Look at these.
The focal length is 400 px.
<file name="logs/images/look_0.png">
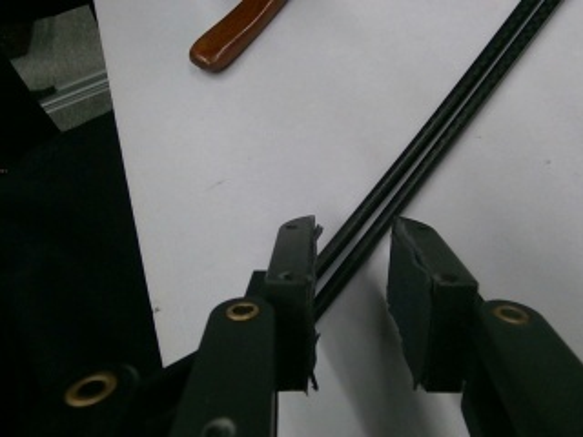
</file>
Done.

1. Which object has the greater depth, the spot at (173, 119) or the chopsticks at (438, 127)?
the spot at (173, 119)
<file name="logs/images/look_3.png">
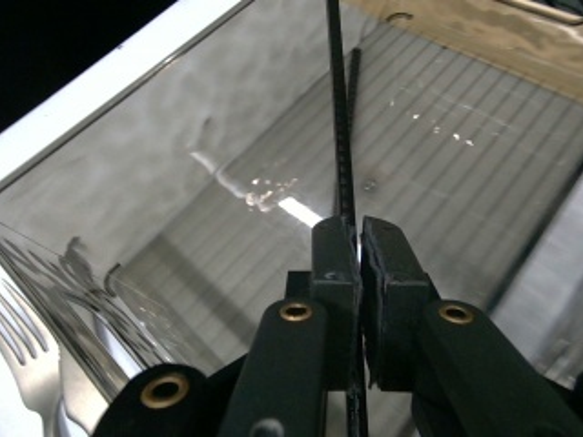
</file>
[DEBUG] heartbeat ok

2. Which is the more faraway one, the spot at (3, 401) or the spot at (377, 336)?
The more distant is the spot at (3, 401).
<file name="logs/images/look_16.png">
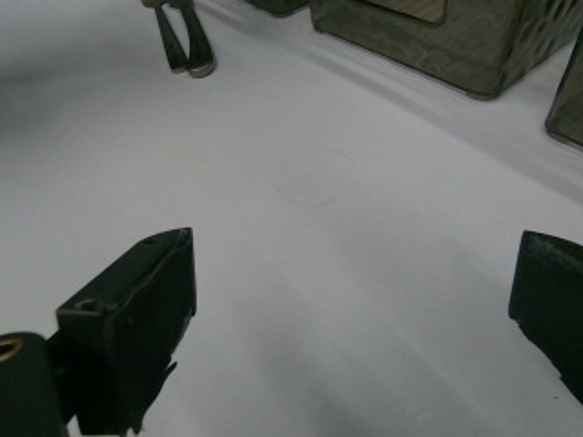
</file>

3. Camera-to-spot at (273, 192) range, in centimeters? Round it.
Approximately 19 centimetres.
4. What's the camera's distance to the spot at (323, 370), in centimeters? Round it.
Roughly 13 centimetres.
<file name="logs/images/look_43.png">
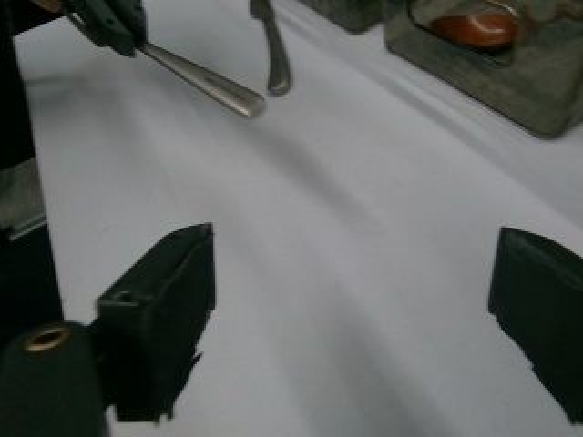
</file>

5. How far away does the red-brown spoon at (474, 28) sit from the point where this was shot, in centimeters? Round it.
About 25 centimetres.
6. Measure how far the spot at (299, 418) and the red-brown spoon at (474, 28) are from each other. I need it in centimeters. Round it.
Around 26 centimetres.
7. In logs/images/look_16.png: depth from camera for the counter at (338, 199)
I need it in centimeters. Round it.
18 centimetres, roughly.
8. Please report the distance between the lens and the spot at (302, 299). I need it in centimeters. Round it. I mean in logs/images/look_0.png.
Around 7 centimetres.
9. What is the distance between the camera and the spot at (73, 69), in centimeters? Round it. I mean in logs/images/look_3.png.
The depth is 33 centimetres.
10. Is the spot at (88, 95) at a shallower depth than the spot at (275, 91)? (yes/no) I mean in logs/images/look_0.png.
No
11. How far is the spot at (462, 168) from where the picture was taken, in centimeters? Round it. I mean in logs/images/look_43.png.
It's roughly 21 centimetres from the lens.
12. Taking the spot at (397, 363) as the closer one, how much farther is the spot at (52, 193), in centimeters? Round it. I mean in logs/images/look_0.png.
The spot at (52, 193) is 13 centimetres farther back.
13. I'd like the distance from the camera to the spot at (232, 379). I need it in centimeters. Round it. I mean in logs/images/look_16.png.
The camera is 13 centimetres from the spot at (232, 379).
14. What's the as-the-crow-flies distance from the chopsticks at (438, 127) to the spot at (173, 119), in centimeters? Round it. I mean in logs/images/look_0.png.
My estimate is 10 centimetres.
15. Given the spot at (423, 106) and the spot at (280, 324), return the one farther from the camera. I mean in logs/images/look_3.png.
The more distant is the spot at (423, 106).
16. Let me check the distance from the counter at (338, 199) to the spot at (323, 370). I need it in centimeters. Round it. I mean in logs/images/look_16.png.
The distance is about 8 centimetres.
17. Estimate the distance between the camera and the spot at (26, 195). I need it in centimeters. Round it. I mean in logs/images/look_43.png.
That's 129 centimetres.
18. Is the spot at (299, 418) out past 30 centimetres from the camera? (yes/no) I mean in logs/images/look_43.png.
No
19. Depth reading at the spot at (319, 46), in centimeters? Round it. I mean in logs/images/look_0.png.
I'd say 16 centimetres.
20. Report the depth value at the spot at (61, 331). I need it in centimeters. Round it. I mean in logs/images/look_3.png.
Approximately 12 centimetres.
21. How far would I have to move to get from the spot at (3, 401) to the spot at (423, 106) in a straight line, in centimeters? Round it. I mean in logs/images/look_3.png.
Looks like 26 centimetres.
